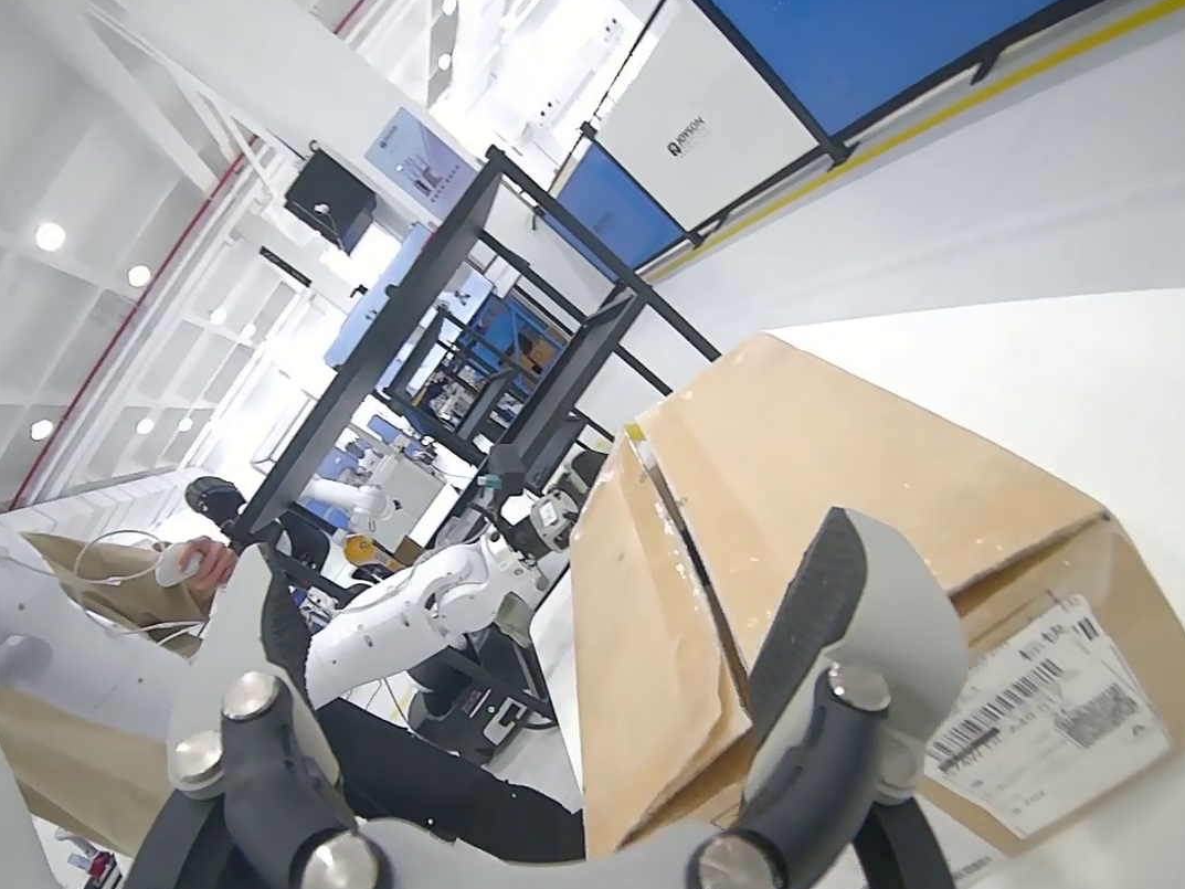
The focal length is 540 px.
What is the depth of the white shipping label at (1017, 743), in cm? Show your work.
Physical size: about 8.8 cm
Edge pixels: (948, 791), (1130, 666)
Size in the image = sqrt((1130 - 948)^2 + (791 - 666)^2) = 221 px
Distance = focal length * physical size / size in the image = 540 * 8.8 / 221 = 21.5 cm
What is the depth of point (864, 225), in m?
2.01
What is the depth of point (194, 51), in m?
3.25
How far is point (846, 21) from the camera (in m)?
1.99
